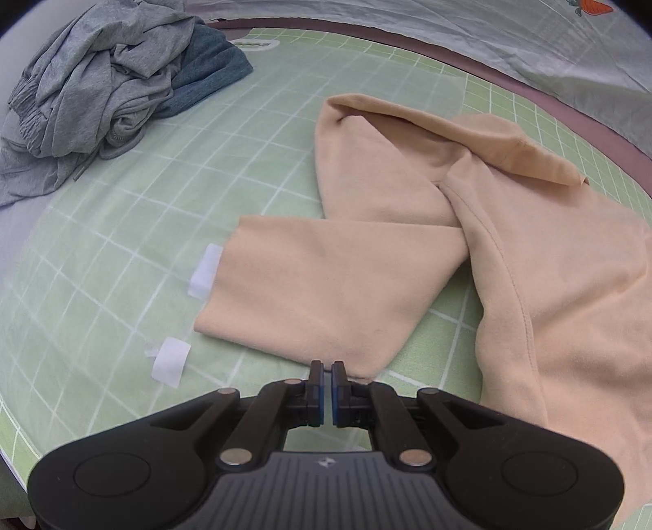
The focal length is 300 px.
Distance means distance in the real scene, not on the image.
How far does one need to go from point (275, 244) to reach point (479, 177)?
170 millimetres

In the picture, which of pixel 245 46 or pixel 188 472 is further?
pixel 245 46

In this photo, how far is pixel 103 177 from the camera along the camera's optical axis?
0.755 ft

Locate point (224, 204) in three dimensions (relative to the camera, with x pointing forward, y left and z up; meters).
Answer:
(0.215, 0.076, 0.070)

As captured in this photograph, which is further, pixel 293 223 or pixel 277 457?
pixel 293 223

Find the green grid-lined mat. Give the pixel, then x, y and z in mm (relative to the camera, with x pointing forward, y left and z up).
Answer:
(122,253), at (197, 159, 34)

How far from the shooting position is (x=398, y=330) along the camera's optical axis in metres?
0.170

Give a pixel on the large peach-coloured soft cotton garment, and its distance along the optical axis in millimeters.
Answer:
(467, 250), 175 millimeters

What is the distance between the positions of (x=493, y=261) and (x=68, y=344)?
0.299m

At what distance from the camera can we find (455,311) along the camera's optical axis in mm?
188

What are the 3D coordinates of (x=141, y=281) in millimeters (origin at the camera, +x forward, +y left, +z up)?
(189, 132, 11)

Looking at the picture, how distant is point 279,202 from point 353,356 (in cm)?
12.5

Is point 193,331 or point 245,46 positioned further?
point 245,46

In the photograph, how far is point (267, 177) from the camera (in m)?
0.226

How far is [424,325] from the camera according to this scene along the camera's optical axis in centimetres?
18.4

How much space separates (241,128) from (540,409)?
32.3 cm

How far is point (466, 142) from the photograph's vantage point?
207 millimetres

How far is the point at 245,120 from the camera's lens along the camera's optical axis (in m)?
0.257

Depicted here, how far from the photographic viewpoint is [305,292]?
0.581 ft
